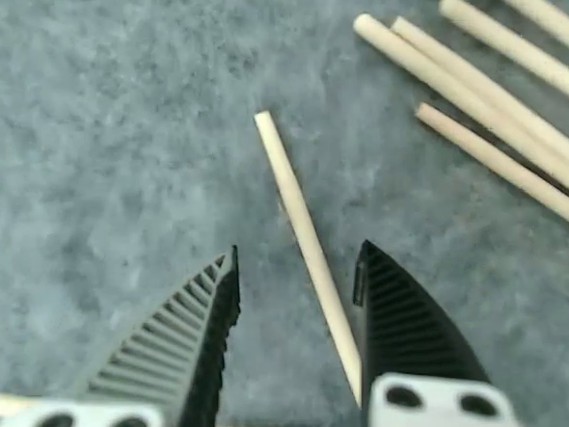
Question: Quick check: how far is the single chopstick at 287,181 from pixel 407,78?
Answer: 5.2 cm

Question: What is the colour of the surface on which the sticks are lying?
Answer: The surface is a mottled grey.

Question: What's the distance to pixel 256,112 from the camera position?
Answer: 14.4 cm

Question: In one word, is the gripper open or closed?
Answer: Open

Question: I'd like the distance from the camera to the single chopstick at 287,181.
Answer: 14.3 cm

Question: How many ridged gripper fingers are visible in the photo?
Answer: There are two ridged gripper fingers visible.

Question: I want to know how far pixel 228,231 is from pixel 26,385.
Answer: 8.8 cm

